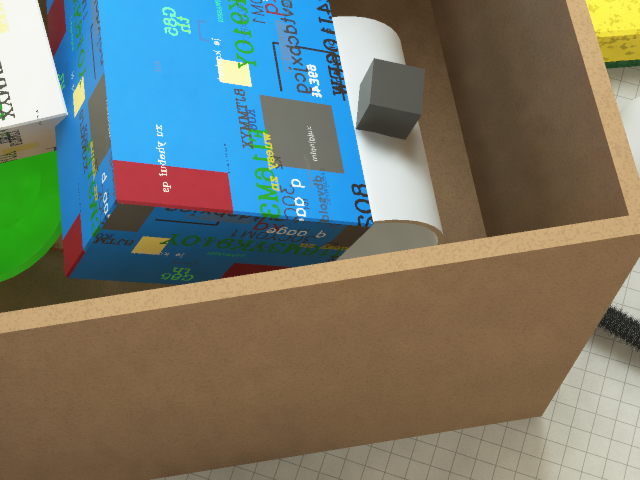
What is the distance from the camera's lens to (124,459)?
19.75 inches

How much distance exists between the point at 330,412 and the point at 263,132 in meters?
0.14

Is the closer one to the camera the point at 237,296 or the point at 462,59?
the point at 237,296

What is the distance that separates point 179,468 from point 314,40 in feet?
0.72

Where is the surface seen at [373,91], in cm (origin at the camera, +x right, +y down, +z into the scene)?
(2.4, -6.6, 51.2)

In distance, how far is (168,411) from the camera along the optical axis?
1.460 ft

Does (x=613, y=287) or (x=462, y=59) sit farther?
(x=462, y=59)

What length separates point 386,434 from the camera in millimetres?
537

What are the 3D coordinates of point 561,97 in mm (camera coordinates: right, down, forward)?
(86, -51, 409)

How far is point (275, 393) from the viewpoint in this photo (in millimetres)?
446

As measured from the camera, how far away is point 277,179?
0.39 meters

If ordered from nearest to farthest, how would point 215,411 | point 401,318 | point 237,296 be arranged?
point 237,296 → point 401,318 → point 215,411

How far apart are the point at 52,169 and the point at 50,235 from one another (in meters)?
0.04

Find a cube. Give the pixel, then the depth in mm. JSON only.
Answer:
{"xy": [390, 99], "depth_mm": 512}

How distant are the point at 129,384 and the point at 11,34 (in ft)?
0.43

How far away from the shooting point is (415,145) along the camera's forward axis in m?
0.54

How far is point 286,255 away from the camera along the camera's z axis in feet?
1.33

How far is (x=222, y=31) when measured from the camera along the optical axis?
405mm
